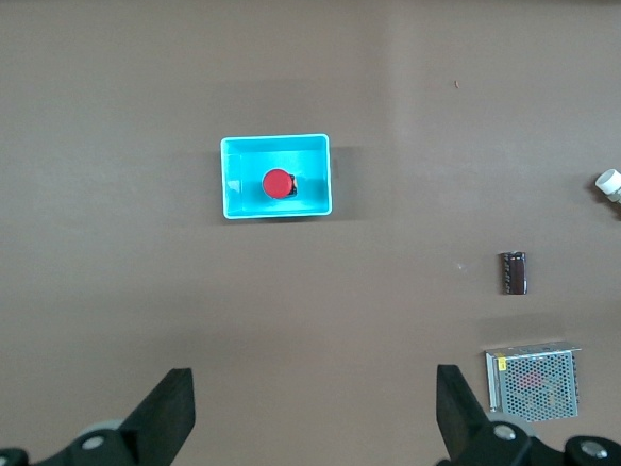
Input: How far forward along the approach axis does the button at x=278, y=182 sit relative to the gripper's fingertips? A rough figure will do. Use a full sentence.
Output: The gripper's remaining advance to be level with the button at x=278, y=182 is 39 centimetres.
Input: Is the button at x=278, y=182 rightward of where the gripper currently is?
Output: no
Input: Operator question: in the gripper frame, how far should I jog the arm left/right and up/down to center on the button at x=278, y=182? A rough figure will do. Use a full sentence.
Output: To center the button at x=278, y=182 on the tool axis, the gripper moves 8 centimetres left and 8 centimetres up.
